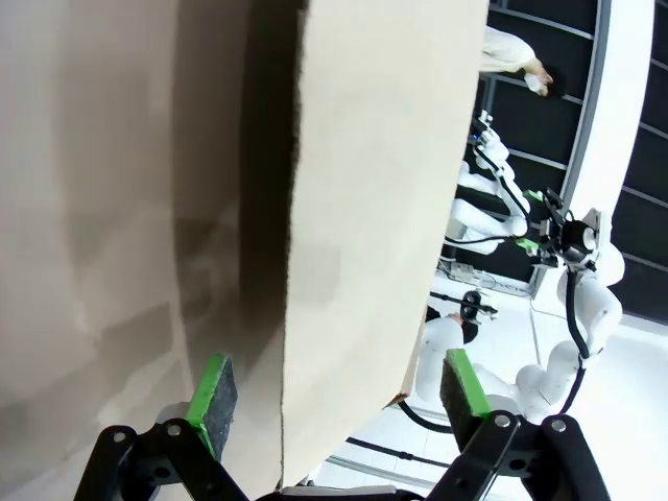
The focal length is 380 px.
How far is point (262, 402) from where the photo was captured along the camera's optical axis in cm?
26.7

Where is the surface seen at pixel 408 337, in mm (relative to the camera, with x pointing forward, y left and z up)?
(241, -49, -53)

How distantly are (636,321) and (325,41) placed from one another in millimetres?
6141

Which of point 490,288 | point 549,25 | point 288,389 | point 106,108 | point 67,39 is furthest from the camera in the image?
point 490,288

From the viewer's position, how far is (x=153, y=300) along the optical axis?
0.422ft

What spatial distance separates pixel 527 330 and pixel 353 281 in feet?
16.00

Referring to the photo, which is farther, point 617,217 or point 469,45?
point 617,217

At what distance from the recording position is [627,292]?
13.696 ft

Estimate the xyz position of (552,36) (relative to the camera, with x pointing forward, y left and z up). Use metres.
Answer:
(3.344, -2.543, 2.559)

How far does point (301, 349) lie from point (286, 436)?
0.172 ft

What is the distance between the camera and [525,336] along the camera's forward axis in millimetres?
4173

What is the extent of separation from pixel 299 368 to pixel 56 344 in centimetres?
9.2

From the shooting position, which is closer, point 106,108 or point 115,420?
point 106,108

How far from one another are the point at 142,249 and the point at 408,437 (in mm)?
3130

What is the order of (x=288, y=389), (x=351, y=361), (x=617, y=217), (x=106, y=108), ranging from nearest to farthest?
1. (x=106, y=108)
2. (x=288, y=389)
3. (x=351, y=361)
4. (x=617, y=217)

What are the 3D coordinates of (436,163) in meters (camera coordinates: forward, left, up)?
(0.175, -0.050, 0.045)

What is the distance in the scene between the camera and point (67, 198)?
0.08 m

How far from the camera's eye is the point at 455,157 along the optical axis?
19.2cm

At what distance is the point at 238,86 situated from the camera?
0.482ft

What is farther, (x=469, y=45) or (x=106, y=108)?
(x=469, y=45)

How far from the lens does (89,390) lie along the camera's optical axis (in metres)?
0.10

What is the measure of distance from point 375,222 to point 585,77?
4.86m

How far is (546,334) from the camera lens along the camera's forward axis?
4.17 m
